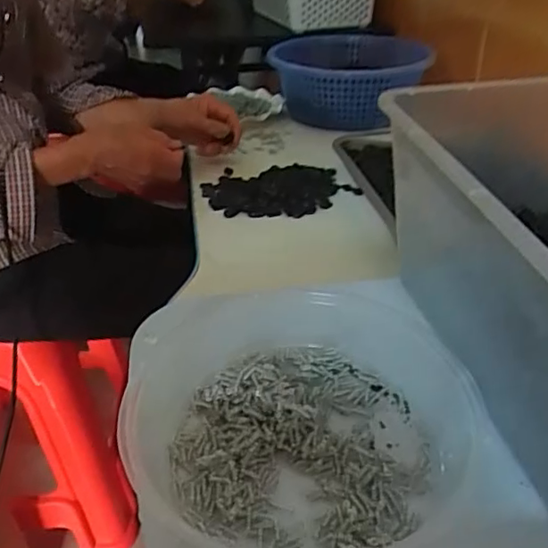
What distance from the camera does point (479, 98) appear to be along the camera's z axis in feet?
1.363

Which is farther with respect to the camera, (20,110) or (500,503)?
(20,110)

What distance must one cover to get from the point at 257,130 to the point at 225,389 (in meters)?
0.668

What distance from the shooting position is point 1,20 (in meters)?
0.733

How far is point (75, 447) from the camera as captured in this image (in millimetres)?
926

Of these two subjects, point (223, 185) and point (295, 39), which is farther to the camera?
point (295, 39)

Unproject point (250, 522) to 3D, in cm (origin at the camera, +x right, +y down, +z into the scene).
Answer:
(-1.2, 12.7, 29.5)

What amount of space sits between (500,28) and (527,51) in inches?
4.59

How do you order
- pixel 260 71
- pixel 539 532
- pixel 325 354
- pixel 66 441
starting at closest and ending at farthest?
pixel 539 532, pixel 325 354, pixel 66 441, pixel 260 71

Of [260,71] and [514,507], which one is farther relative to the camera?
[260,71]

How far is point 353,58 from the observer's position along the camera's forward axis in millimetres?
1097

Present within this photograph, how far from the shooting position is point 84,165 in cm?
70.0

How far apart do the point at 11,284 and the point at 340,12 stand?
82.8 cm

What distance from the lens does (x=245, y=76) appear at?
6.070 feet

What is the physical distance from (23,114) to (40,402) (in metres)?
0.426

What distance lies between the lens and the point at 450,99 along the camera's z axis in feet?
1.346

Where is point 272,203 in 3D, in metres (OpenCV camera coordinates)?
(-0.002, -0.088, 0.714)

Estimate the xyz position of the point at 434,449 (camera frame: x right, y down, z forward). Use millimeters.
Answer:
(93, 102, 336)

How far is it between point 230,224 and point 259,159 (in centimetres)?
17.8

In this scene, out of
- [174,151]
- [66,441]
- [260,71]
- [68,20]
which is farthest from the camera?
[260,71]

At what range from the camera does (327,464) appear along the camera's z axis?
1.056 ft

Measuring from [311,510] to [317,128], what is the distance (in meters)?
0.739

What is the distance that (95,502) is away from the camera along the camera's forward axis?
3.096 feet
